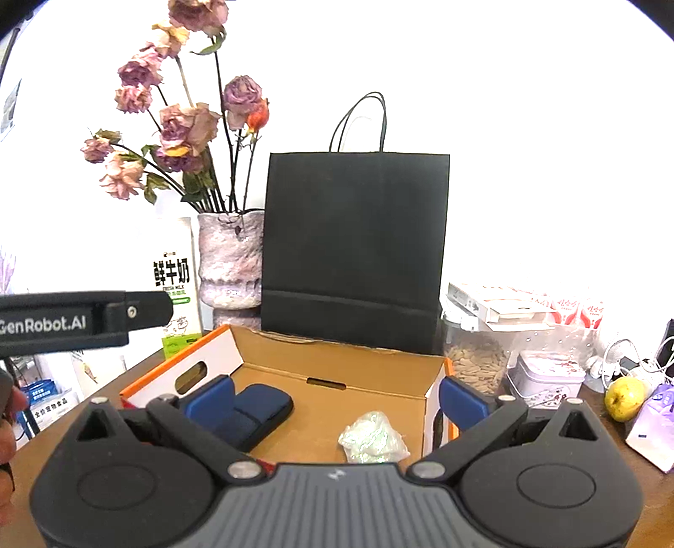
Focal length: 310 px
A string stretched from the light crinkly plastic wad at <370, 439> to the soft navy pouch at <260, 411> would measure one hundred thirty-two millimetres.
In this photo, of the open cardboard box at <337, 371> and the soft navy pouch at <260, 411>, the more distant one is the open cardboard box.
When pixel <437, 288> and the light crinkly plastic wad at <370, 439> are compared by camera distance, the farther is pixel <437, 288>.
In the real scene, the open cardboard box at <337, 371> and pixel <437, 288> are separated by one hundred seventy-seven millimetres, point to point.
